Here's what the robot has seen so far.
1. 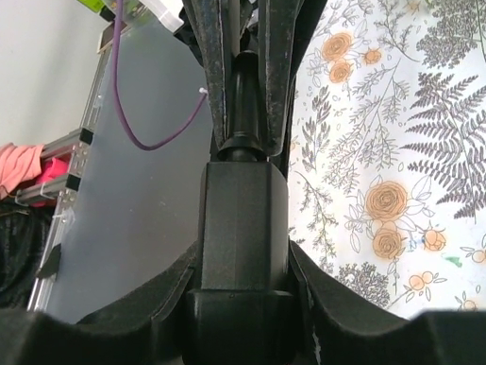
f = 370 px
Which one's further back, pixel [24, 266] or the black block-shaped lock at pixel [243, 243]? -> Pixel [24, 266] is more distant.
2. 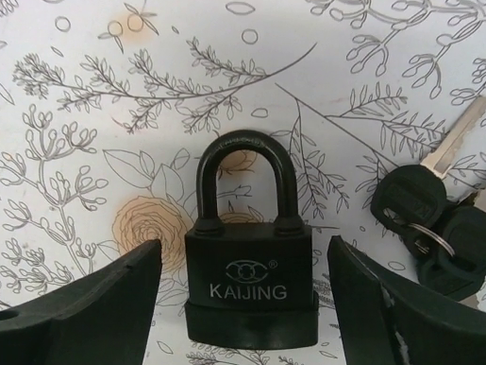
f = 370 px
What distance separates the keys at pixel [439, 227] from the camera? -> The depth is 14.8 cm.
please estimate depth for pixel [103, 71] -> I'd estimate 16.1 cm.
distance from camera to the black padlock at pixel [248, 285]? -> 14.6 cm from the camera.
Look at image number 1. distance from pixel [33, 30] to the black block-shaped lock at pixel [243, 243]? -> Roughly 248.3 cm in a straight line.
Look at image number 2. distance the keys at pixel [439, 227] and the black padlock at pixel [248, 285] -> approx 8.1 cm
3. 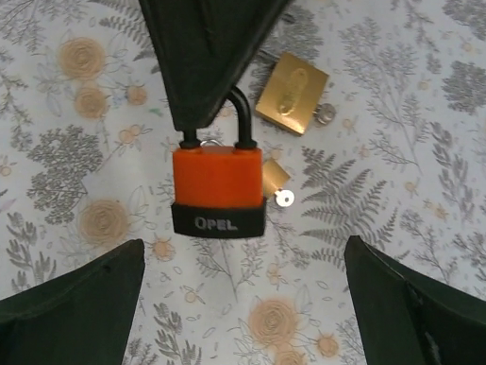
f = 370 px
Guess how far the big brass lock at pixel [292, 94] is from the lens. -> About 34.0 cm from the camera.
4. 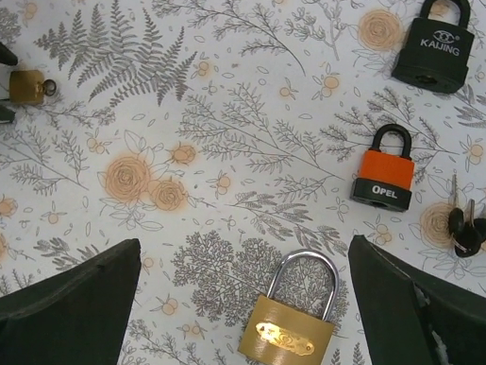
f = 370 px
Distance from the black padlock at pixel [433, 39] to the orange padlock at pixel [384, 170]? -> Straight line: 11.6 cm.
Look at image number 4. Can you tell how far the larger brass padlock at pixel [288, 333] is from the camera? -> I'd say 29.2 cm.
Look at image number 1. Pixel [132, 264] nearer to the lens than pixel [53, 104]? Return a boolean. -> True
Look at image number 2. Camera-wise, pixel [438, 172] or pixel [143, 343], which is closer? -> Pixel [143, 343] is the nearer one.
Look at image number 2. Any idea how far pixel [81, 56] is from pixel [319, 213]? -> 12.3 cm or so.
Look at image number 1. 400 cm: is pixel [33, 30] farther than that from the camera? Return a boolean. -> False
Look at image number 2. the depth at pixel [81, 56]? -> Somewhere near 16.1 cm.
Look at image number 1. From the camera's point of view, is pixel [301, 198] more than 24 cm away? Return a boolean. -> True
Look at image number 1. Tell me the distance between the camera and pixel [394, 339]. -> I'd estimate 4.1 cm.
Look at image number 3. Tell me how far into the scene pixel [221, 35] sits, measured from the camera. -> Its depth is about 14.5 cm.
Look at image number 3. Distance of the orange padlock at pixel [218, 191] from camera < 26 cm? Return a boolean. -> True
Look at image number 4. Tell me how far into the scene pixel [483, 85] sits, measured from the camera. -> Around 32.3 cm.
